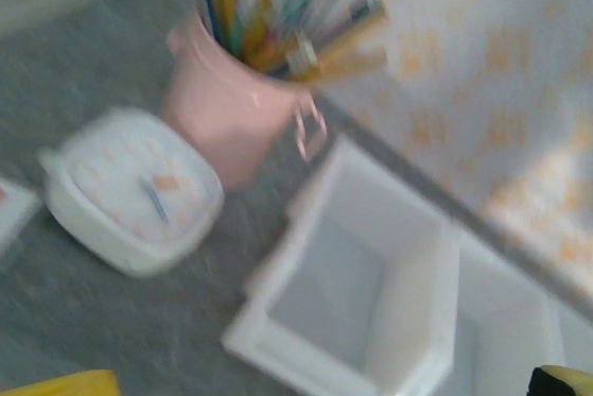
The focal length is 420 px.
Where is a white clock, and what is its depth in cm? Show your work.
Location: (132, 190)
Edges: (80, 239), (181, 138)
Apparent span = √((181 - 80)² + (239 - 138)²) = 143 px
Real span ≈ 9.5 cm
Distance from the camera = focal length · real span / apparent span = 420 · 9.5 / 143 = 27.9 cm
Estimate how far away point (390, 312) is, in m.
0.336
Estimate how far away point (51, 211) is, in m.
0.249
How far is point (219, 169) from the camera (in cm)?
32.5
